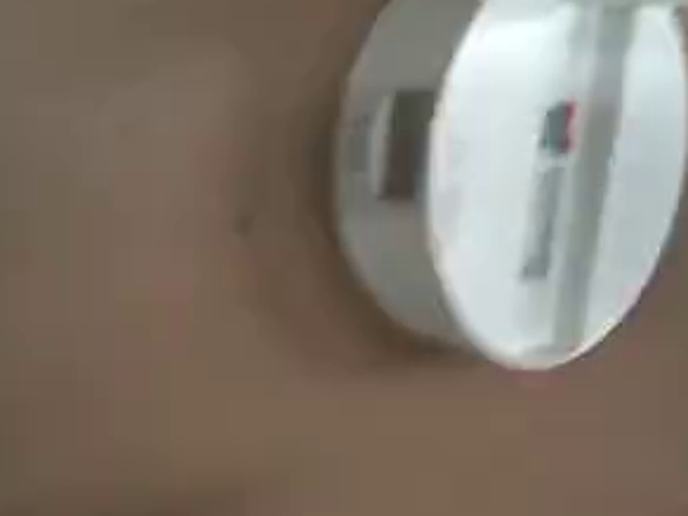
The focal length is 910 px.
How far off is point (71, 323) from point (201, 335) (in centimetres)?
3.6

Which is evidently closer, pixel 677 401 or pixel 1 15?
pixel 1 15

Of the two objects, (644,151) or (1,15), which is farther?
(644,151)

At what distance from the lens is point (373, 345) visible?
27.3cm

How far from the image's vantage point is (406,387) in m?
0.286

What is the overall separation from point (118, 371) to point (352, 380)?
0.077 metres

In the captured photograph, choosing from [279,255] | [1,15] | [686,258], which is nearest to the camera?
[1,15]

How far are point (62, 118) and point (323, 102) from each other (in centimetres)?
7.4

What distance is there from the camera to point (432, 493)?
302 mm

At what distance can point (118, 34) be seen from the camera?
20.7 centimetres

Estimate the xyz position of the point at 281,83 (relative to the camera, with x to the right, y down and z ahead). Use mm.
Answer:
(-16, -44, 237)

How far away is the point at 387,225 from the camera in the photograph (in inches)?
9.46

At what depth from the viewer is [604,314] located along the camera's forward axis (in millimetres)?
285

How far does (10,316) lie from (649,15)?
195mm

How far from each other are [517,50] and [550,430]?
0.159m

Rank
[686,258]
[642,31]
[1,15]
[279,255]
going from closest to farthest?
[1,15] → [279,255] → [642,31] → [686,258]

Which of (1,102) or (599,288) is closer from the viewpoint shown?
(1,102)

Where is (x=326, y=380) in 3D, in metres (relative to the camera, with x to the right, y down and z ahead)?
(-0.005, 0.036, 0.263)

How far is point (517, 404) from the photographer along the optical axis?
0.324 meters

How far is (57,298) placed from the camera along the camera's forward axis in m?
0.205

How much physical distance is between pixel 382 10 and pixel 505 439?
0.511ft

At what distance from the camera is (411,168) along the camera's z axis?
0.229 meters

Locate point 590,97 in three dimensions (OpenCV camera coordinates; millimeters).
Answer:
(72, -46, 276)
